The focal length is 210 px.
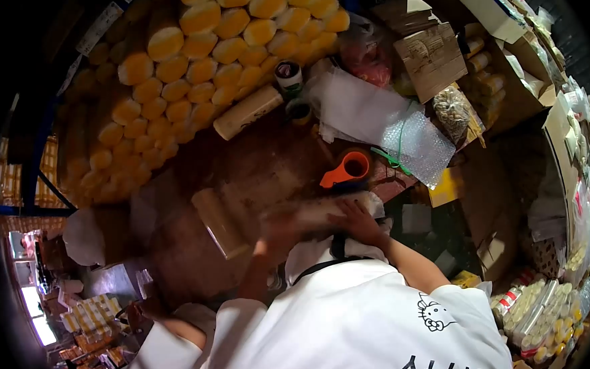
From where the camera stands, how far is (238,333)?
0.832 feet

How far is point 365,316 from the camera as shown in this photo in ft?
0.700

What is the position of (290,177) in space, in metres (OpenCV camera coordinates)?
(-0.013, -0.021, 0.651)

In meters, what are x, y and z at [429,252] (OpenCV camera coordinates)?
(0.886, 0.444, 1.096)

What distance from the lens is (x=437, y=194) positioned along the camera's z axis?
0.956 m

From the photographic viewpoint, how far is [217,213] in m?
0.625

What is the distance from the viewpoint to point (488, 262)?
0.915 m

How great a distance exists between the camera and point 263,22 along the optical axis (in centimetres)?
40.2

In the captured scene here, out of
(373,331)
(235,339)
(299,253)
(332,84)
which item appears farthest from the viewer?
(332,84)

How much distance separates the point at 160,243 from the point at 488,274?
2075mm

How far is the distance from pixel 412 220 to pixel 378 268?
1004 millimetres

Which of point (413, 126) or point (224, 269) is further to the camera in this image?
point (224, 269)

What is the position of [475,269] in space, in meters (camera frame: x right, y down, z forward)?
(1.381, 0.652, 1.022)

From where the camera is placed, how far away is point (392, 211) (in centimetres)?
123.2

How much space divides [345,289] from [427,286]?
152 millimetres

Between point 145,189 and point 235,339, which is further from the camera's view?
point 145,189

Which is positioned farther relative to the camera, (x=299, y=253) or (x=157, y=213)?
(x=157, y=213)

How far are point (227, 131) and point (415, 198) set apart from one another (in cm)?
108.2

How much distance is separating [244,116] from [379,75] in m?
0.464

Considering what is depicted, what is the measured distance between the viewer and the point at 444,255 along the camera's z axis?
1.088 meters

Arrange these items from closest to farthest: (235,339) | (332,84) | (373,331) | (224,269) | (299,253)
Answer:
(373,331) → (235,339) → (299,253) → (332,84) → (224,269)

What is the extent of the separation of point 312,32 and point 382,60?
9.53 inches

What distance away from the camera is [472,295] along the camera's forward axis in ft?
0.656
